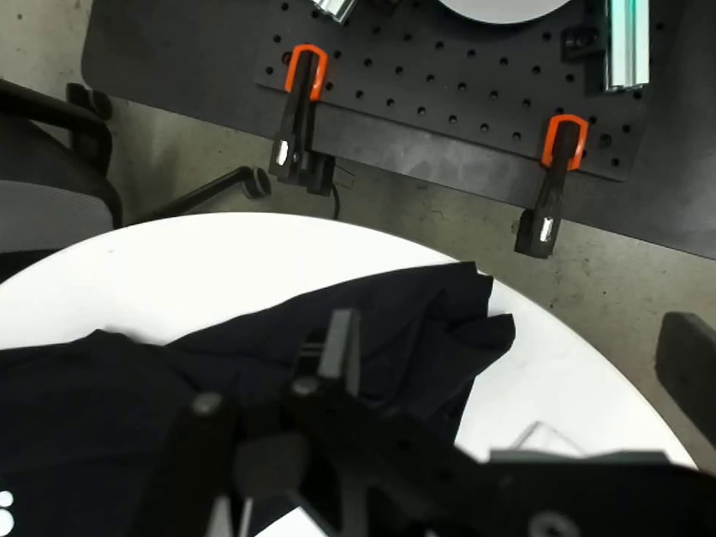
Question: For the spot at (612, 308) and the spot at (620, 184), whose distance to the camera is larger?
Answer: spot at (612, 308)

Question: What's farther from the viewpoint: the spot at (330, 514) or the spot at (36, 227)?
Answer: spot at (36, 227)

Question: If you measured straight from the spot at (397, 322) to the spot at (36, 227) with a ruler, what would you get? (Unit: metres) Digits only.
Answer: 0.581

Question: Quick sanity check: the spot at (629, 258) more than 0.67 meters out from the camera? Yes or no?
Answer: Yes

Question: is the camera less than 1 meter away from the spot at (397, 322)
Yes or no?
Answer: Yes

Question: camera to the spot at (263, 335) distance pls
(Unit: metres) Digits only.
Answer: 0.495

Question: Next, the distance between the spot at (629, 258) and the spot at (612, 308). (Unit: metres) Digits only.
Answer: 0.120

